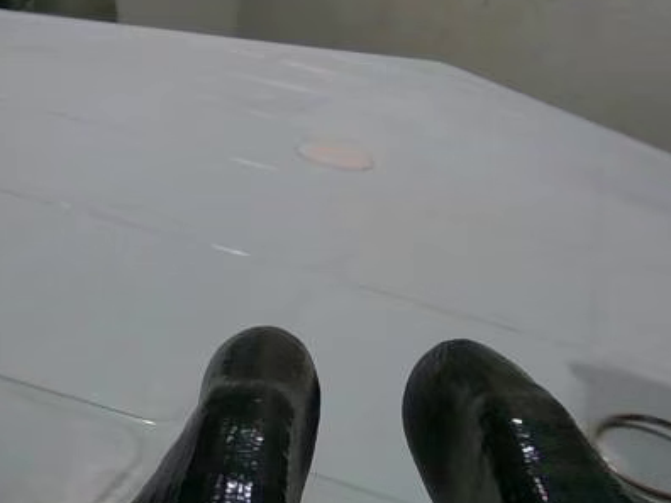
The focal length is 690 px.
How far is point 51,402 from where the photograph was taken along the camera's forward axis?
17.9 centimetres

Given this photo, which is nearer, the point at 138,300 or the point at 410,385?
the point at 410,385

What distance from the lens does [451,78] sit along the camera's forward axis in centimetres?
84.3

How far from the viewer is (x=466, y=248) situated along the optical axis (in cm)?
33.9

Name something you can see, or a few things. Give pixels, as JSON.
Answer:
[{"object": "ring", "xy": [643, 454]}]

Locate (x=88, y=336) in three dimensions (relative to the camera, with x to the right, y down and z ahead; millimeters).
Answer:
(-76, 26, 209)

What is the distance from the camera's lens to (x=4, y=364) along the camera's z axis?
18.8 centimetres

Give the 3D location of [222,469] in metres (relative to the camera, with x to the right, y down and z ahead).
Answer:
(-0.011, 0.021, 0.063)

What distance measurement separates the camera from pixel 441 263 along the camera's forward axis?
1.034 ft

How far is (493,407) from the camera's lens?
7.6cm

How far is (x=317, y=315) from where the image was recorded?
0.817 feet

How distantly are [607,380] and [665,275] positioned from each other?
0.456 ft

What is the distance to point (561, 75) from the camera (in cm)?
94.5

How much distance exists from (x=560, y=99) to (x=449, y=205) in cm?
62.8

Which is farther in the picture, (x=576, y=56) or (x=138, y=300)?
(x=576, y=56)

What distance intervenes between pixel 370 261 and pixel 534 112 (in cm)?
57.4

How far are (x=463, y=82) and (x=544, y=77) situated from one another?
0.18 meters

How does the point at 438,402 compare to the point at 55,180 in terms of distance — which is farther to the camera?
the point at 55,180
